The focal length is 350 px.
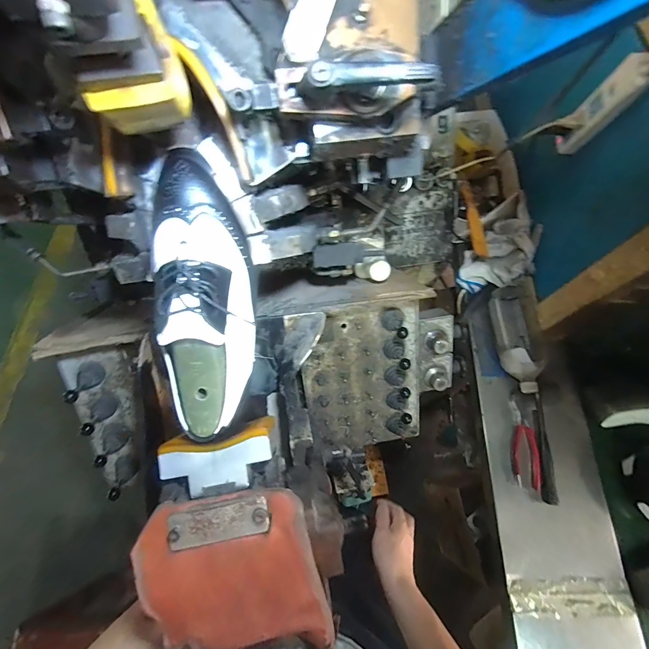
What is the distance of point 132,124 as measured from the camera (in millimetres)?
257

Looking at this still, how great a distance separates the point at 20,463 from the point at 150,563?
62.54 inches

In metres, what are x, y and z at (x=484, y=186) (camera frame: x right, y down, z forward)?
(0.431, -0.372, 0.935)

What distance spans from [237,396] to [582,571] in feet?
2.486

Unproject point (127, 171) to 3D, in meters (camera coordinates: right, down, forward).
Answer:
(-0.194, -0.150, 0.341)

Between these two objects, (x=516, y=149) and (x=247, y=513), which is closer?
(x=247, y=513)

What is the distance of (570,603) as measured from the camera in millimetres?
629

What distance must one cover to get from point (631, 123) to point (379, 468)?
117.5cm

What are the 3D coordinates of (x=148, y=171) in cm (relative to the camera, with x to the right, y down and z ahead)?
(-18.5, -16.0, 36.2)

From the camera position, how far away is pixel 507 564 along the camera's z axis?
650 mm

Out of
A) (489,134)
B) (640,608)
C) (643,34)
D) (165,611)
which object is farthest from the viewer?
(489,134)

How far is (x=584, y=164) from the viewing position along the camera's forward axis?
2.088 feet

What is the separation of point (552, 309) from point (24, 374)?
6.623ft

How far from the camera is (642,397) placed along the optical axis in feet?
2.446

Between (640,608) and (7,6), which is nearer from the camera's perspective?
(7,6)

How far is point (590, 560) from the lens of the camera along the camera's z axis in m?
0.657

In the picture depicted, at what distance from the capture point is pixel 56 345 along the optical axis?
0.557 metres

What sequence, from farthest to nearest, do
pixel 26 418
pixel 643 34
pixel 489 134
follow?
pixel 26 418 > pixel 489 134 > pixel 643 34

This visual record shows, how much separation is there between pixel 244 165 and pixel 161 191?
8.4cm

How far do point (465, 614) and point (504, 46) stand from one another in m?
1.655

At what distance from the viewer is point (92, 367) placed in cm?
62.0

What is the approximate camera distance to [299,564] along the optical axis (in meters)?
0.306

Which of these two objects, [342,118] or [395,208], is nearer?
[342,118]
